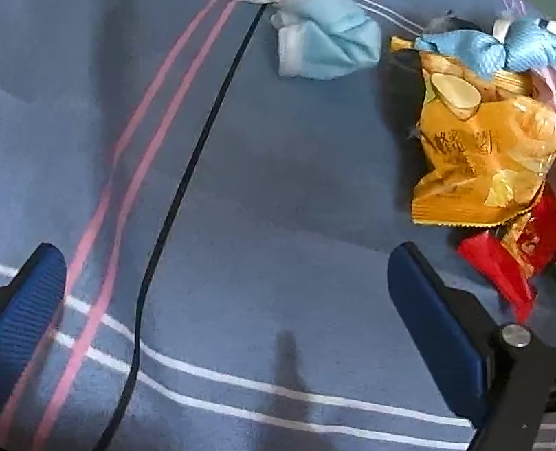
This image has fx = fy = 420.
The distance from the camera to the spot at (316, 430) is 6.6 inches.
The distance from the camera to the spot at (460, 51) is 8.8 inches.
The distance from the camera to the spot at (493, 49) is 8.5 inches.
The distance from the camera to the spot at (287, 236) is 7.9 inches.
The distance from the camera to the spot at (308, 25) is 8.4 inches.
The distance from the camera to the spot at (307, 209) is 8.3 inches.
